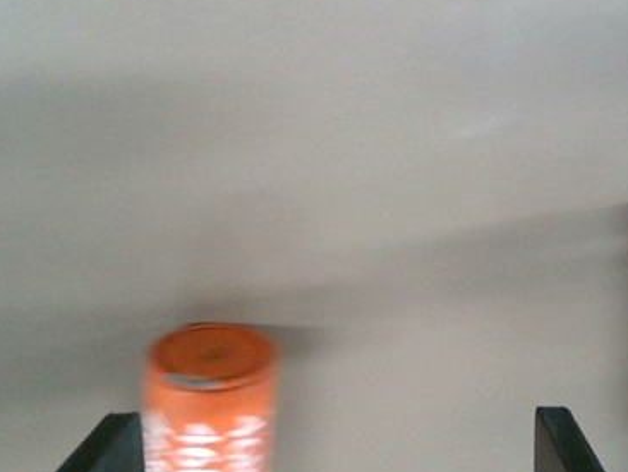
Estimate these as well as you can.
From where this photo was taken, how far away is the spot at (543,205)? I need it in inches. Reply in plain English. About 10.6 in.
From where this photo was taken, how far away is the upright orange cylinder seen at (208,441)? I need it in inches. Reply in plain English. About 9.6 in.
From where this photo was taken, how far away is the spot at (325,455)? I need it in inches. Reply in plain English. About 11.8 in.
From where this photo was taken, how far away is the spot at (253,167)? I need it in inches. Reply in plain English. About 10.0 in.
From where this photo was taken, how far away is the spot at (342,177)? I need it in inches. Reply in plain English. About 10.1 in.
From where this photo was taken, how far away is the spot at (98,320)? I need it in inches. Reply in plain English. About 10.6 in.
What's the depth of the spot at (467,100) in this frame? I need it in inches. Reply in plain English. It's about 9.9 in away.
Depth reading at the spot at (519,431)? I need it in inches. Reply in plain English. That's 12.0 in.
